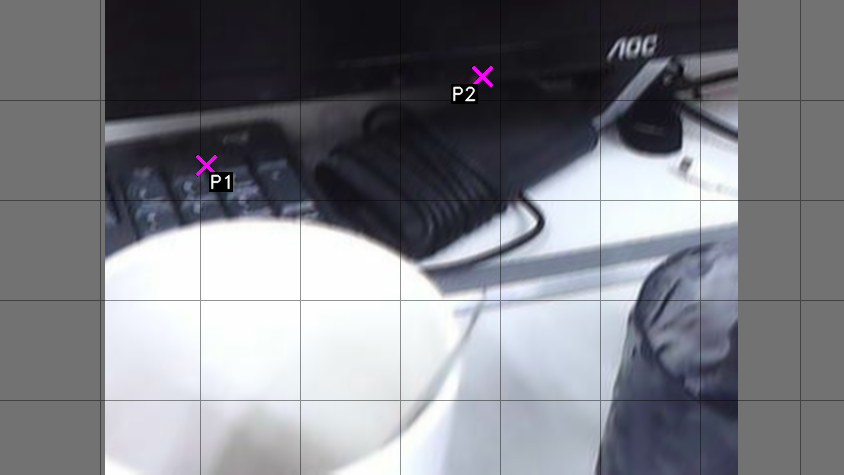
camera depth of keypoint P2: 0.38 m.
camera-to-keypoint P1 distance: 0.42 m.
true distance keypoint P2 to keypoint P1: 0.14 m.
